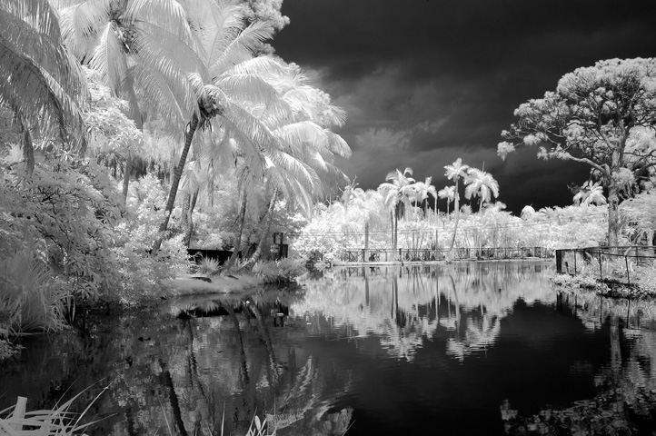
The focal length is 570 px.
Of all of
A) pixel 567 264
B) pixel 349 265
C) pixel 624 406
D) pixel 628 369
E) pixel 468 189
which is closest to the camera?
pixel 624 406

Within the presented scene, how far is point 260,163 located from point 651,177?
63.0ft

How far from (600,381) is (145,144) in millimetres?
25427

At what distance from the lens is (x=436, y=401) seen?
755 cm

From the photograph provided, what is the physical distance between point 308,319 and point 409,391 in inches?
322

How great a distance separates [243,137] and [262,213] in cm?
1291

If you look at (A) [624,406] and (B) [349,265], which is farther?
(B) [349,265]

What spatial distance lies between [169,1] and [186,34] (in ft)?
5.10

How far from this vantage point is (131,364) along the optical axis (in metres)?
9.79

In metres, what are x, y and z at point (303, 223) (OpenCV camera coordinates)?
(-1.72, 0.42, 40.56)

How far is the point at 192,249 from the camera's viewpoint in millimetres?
30344

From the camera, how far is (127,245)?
18.1 m

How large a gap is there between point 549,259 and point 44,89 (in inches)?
2928

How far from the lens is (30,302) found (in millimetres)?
12273

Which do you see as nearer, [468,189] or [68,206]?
[68,206]

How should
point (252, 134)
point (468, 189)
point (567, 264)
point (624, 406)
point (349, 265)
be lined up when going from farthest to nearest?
1. point (468, 189)
2. point (349, 265)
3. point (567, 264)
4. point (252, 134)
5. point (624, 406)

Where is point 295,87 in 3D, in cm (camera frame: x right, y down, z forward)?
(-170, -686, 2981)

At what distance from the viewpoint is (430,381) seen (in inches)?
339

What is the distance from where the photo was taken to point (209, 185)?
32.2m

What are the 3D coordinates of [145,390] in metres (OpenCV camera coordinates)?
(-2.58, 2.44, 8.04)

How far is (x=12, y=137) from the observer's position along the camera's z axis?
1223 centimetres

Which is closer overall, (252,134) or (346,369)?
(346,369)

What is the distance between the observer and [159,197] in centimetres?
3366
